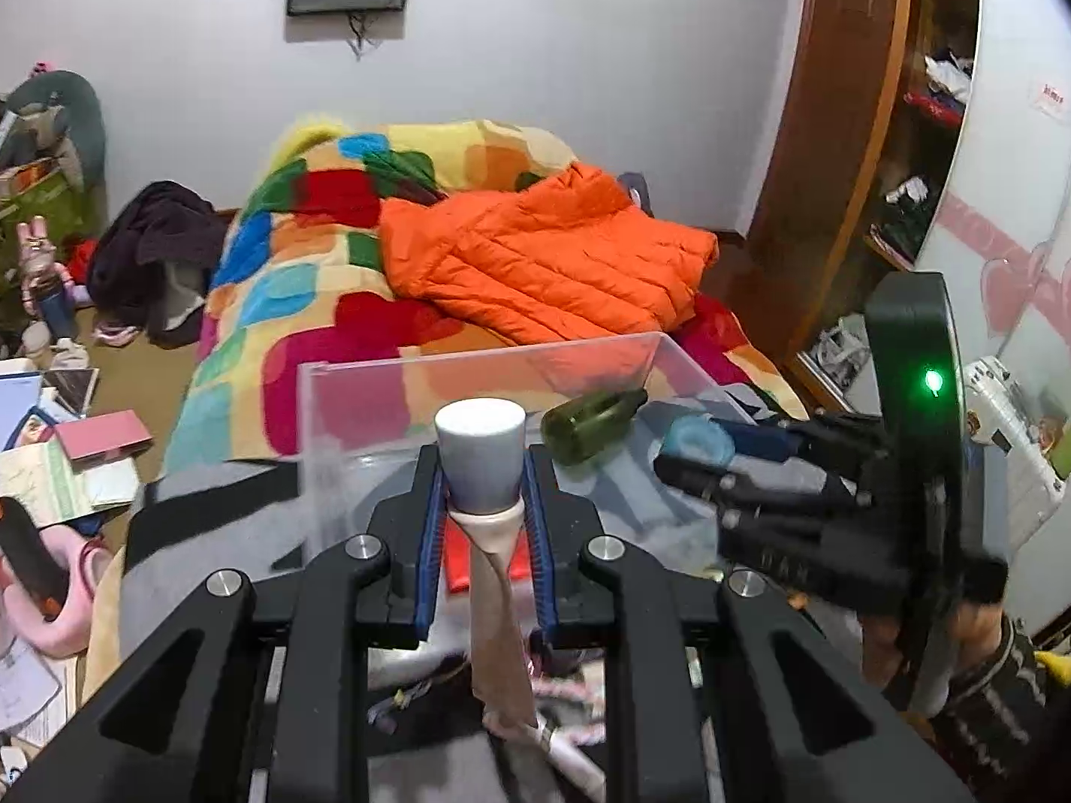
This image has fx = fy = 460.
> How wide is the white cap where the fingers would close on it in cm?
2.1cm
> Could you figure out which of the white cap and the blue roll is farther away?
The blue roll
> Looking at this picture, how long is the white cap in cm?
3.1cm
